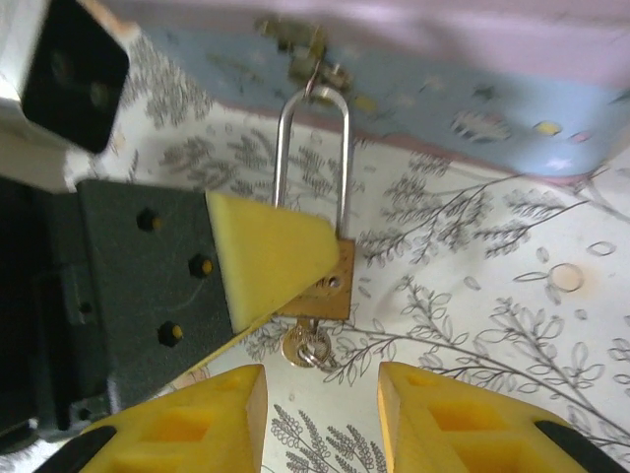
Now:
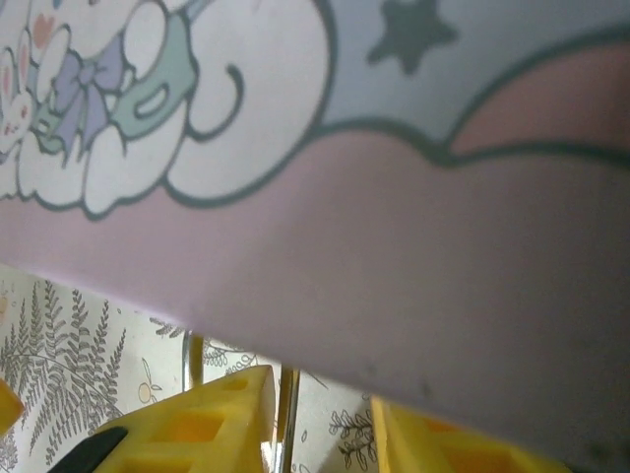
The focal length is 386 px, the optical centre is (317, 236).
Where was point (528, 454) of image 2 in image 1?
on the gripper
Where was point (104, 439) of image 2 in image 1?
on the gripper
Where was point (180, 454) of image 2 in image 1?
on the gripper
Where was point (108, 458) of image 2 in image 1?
on the gripper
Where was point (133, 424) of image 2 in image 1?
on the gripper
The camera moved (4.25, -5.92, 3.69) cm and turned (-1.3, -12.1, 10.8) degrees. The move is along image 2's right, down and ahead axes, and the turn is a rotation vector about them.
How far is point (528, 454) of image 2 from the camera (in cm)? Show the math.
Match in image 1: it moves with the camera, so can't triangulate
Estimated depth ≈ 5.6 cm
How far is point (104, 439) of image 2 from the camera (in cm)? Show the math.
Match in image 1: it moves with the camera, so can't triangulate
Estimated depth ≈ 6.2 cm
